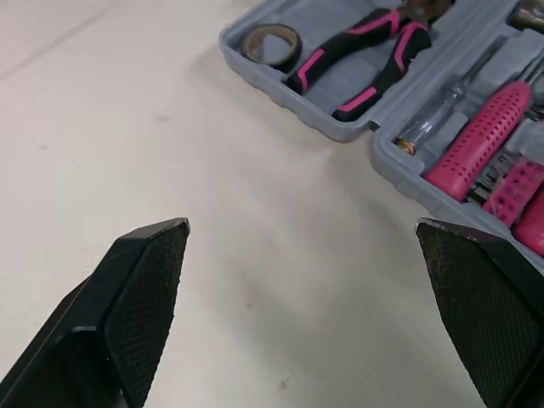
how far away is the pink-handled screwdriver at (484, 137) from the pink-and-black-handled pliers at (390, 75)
3 inches
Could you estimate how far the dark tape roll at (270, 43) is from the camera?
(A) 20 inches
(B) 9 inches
B
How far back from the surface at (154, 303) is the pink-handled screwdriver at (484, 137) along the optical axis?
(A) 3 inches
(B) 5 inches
B
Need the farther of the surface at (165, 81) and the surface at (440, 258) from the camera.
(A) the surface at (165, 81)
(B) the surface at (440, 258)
A
